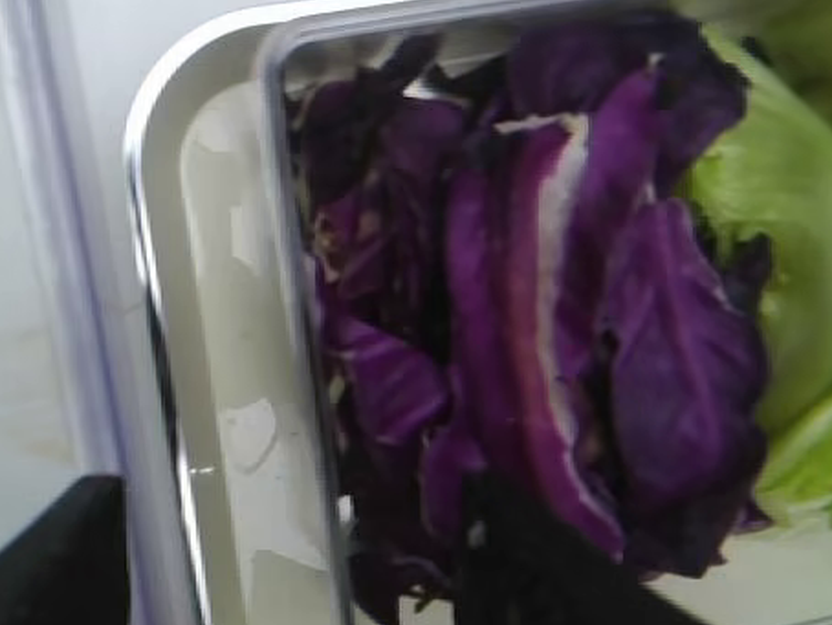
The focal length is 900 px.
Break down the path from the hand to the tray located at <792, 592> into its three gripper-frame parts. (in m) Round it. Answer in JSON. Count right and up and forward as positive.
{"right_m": 0.13, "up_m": -0.08, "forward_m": 0.09}
